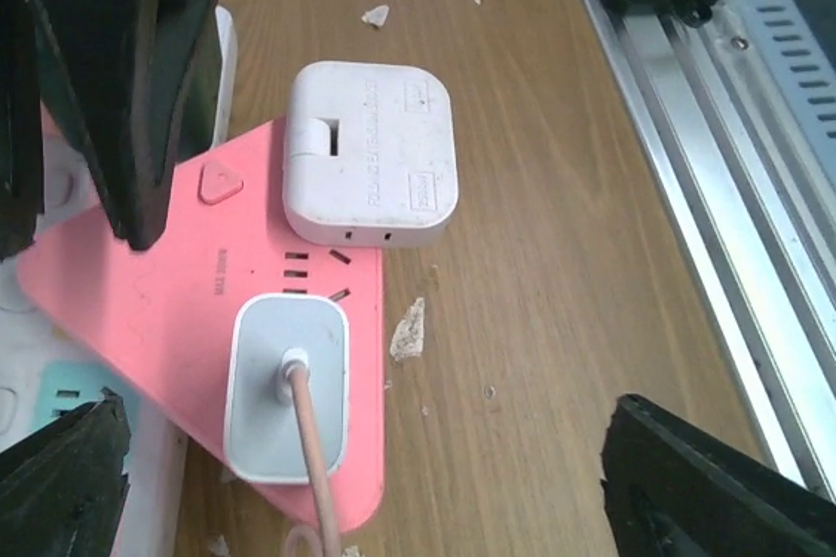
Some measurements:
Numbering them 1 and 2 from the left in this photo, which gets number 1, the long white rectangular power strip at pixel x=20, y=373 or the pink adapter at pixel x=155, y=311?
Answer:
the long white rectangular power strip
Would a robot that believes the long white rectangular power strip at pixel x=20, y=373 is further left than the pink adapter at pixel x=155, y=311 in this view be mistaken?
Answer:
no
